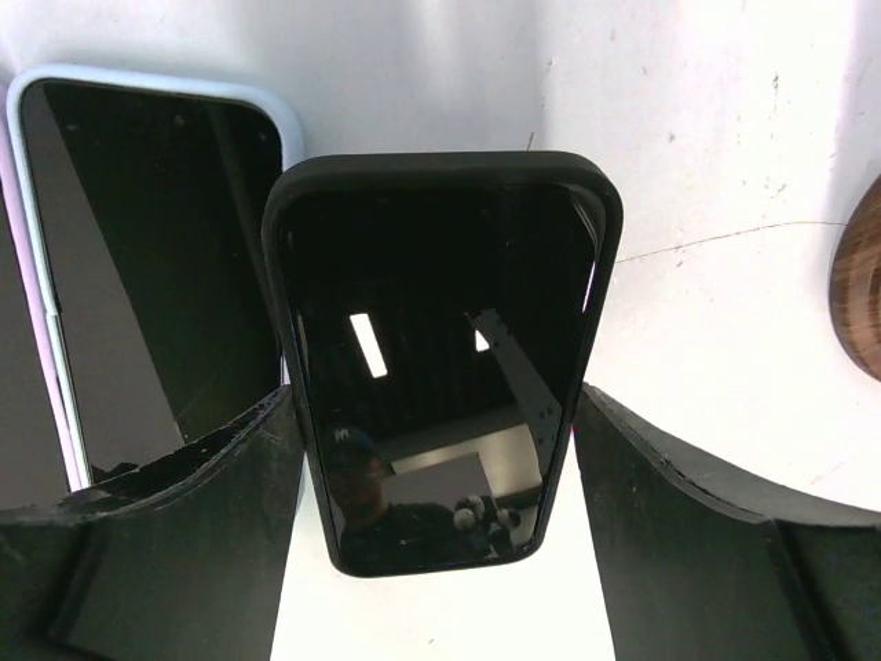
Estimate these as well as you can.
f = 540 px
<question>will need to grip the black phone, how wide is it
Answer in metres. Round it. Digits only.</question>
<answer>0.08</answer>
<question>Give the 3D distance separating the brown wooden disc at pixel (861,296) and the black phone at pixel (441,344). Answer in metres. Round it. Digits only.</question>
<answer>0.13</answer>
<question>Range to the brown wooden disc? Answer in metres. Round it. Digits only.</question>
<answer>0.16</answer>
